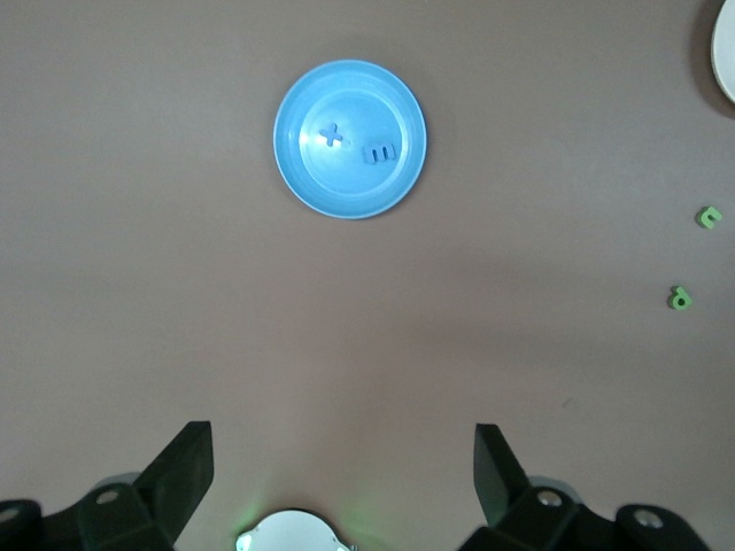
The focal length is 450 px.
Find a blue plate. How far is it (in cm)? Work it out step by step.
Location: (343, 188)
Edges: (350, 60), (350, 218)
Apparent size = 218 - 60 = 158 px
Real size ≈ 19.9 cm
Distance = focal length × real size / apparent size = 450 × 19.9 / 158 = 56.7 cm
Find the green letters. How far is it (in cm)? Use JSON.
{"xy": [681, 299], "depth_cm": 63.4}
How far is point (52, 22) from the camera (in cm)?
57.8
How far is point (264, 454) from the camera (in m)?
0.700
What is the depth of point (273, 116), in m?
0.597
